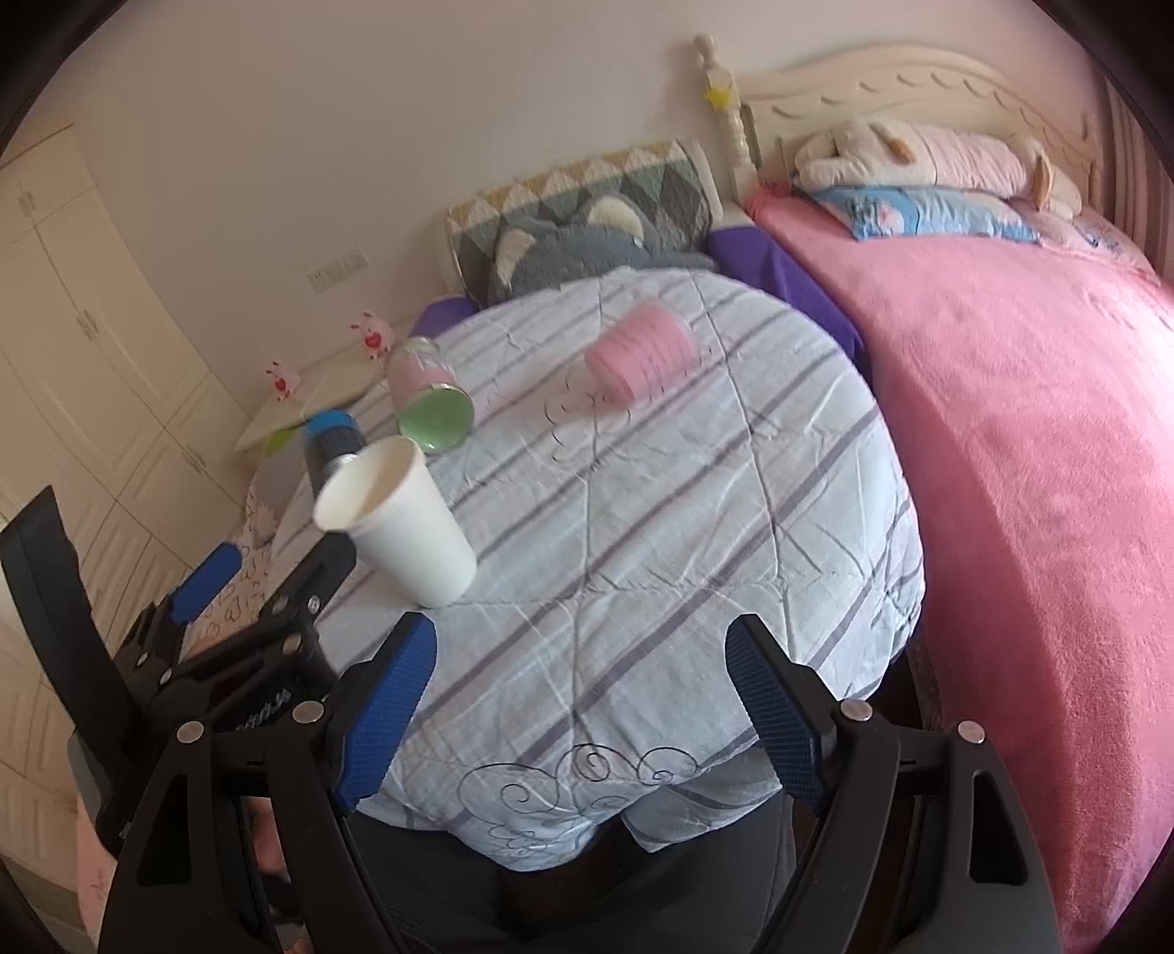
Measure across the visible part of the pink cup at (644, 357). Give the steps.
Real size: about 6.0 cm
Edge pixels: (619, 320), (665, 387)
Apparent size = sqrt((665 - 619)^2 + (387 - 320)^2) = 81 px
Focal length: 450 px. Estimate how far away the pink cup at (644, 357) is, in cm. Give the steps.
Distance from the camera = focal length * real size / apparent size = 450 * 6.0 / 81 = 33.3 cm
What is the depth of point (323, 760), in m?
0.06
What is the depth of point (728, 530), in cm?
24.3
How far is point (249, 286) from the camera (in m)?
1.27
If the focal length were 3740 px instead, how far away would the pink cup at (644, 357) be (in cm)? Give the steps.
Distance from the camera = focal length * real size / apparent size = 3740 * 6.0 / 81 = 277.0 cm
